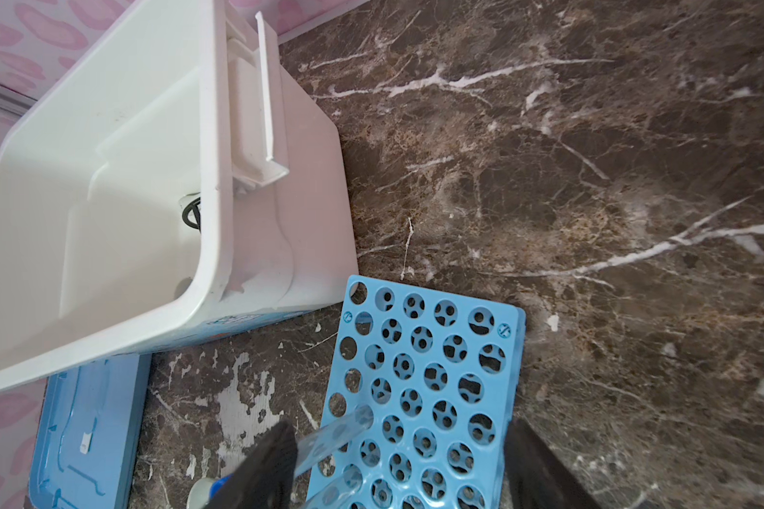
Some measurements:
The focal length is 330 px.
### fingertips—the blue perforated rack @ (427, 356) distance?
That's about 12.3 cm.

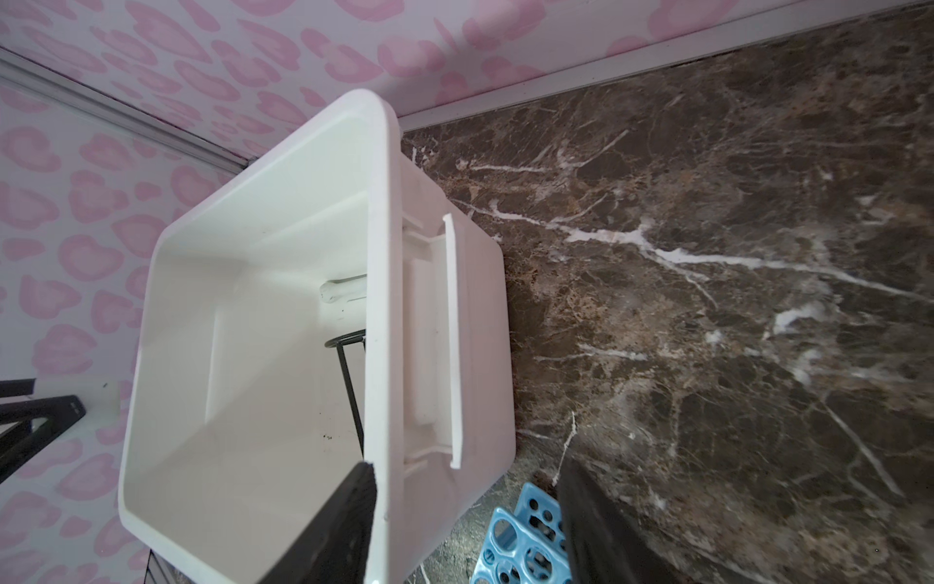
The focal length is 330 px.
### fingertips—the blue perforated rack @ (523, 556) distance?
That's about 14.8 cm.

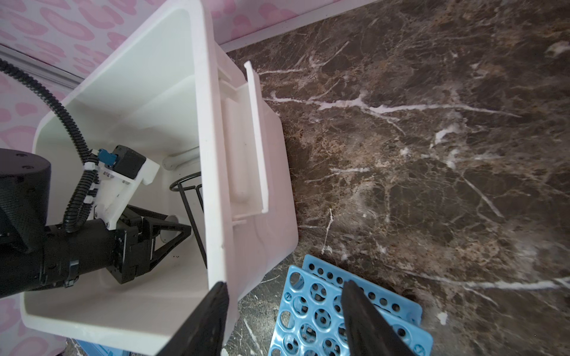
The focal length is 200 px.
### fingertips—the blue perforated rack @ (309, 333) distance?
That's about 14.2 cm.

